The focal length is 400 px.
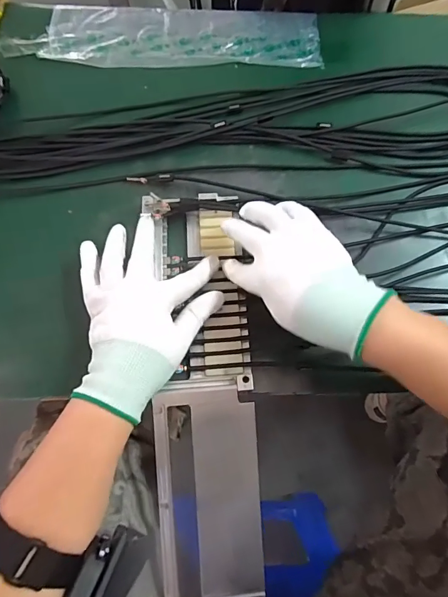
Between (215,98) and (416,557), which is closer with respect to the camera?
(416,557)

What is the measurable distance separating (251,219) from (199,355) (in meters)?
0.132

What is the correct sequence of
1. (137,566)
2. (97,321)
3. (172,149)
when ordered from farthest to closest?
(172,149)
(97,321)
(137,566)

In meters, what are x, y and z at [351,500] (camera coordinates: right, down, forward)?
(0.288, 0.444, 0.896)

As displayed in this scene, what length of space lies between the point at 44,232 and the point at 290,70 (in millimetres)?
351

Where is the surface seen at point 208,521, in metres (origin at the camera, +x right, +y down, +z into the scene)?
(-0.012, 0.194, 0.365)

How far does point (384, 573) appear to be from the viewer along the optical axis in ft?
1.261

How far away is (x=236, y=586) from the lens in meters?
0.370

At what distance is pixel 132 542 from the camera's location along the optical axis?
30.4cm

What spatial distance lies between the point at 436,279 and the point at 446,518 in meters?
0.223

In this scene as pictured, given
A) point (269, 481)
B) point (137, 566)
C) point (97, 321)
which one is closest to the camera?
point (137, 566)

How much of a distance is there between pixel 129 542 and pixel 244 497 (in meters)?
0.103

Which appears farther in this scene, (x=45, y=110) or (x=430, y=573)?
(x=45, y=110)

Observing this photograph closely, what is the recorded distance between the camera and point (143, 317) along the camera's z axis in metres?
0.349

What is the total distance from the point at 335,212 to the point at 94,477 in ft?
1.072

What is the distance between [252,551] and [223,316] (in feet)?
0.688

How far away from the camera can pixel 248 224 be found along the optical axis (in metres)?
0.356

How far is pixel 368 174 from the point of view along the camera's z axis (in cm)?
43.4

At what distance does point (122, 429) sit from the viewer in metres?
0.327

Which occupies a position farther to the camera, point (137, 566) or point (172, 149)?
point (172, 149)

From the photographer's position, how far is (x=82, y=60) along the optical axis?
492mm

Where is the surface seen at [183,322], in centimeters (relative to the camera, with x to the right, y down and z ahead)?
(-3.3, 1.9, 35.6)

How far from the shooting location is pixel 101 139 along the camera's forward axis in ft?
1.533
